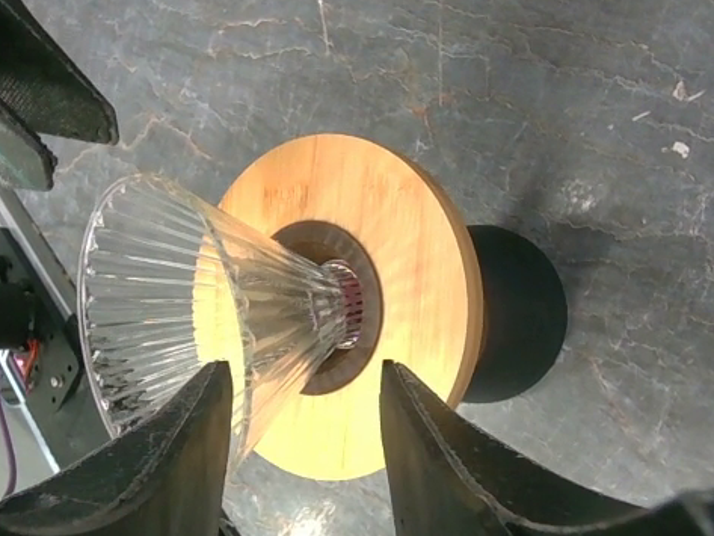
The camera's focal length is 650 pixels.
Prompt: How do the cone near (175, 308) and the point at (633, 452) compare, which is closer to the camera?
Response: the cone near (175, 308)

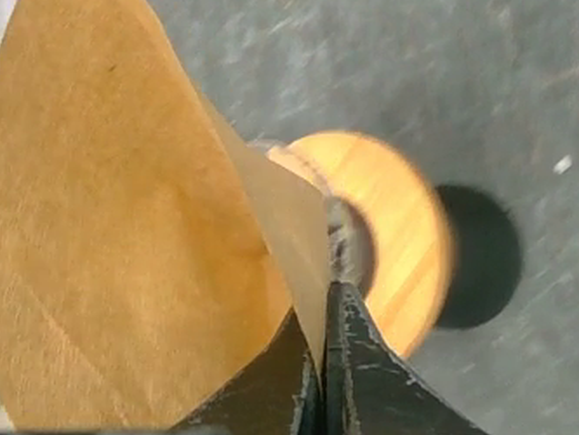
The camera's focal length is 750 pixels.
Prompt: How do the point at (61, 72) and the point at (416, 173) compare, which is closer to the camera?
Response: the point at (61, 72)

